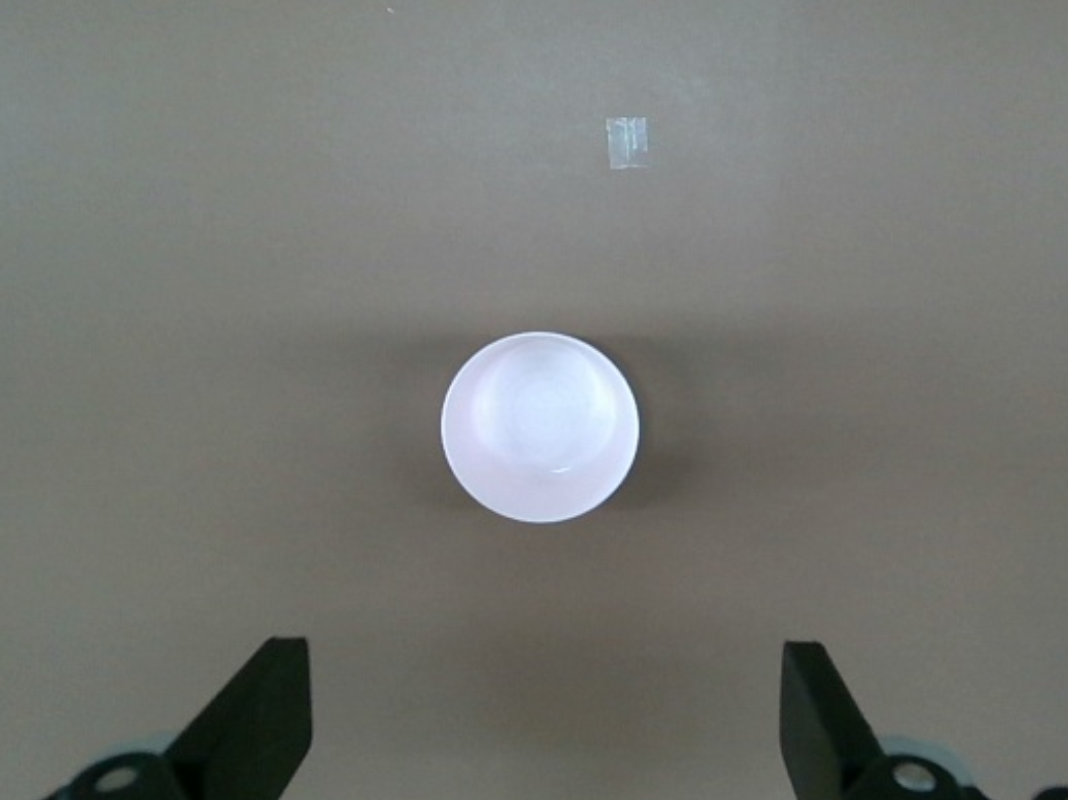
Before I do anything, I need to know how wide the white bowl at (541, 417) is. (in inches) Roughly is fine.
5 in wide.

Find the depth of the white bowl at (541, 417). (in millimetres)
The camera is 526 mm from the white bowl at (541, 417).

